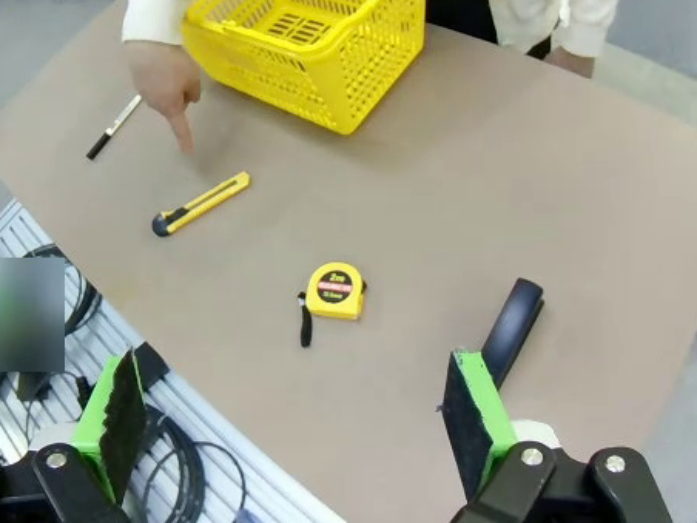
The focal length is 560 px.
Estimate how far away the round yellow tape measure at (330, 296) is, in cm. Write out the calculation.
True size ≈ 7.4 cm
Opposite edges: (303, 312), (362, 279)
Size in the image = sqrt((362 - 303)^2 + (312 - 279)^2) = 68 px
Depth = focal length * true size / size in the image = 560 * 7.4 / 68 = 60.9 cm
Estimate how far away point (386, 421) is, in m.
0.51
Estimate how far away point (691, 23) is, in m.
1.72
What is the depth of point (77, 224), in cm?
79.2
